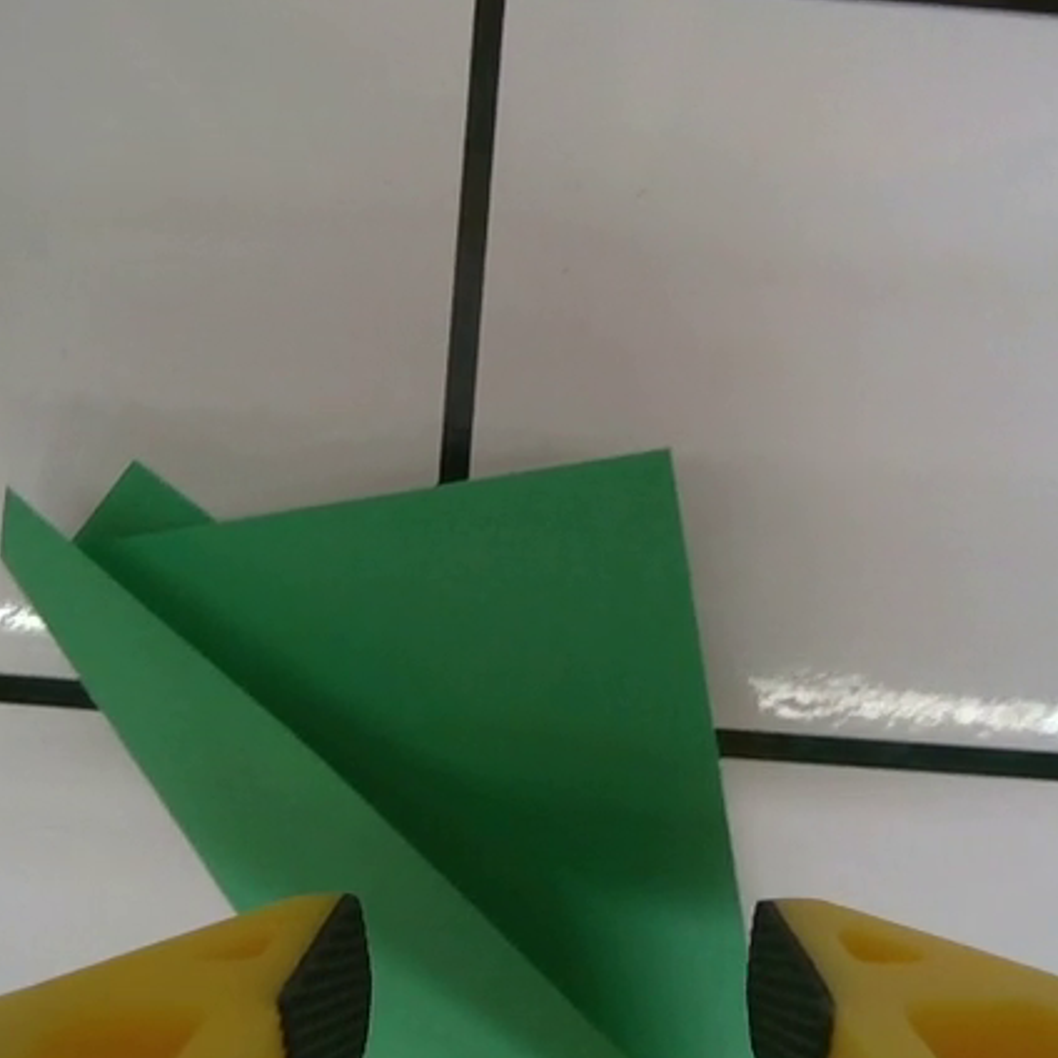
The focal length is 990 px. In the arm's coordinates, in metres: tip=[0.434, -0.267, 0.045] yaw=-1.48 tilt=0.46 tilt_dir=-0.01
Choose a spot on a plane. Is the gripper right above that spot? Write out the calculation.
Plane: at (477, 729)
Where the gripper would land: (548, 870)
Offset right in the image: about -0.008 m
Offset up in the image: about 0.017 m
Image right, in the arm's axes = (cos(yaw), sin(yaw)) = (cos(-1.48), sin(-1.48)) = (0.091, -0.996)
Image up, in the arm's axes = (-sin(yaw), cos(yaw)) = (0.996, 0.091)
Move = offset right * image right + offset up * image up = -0.008 * (0.091, -0.996) + 0.017 * (0.996, 0.091) = (0.016, 0.010) m
New position = tip + move = (0.434, -0.267) + (0.016, 0.010) = (0.450, -0.257) m
Length of the move = sqrt(0.016^2 + 0.010^2) = 0.019 m
Lined up (within 0.02 m)? 0.019 < 0.02, so yes
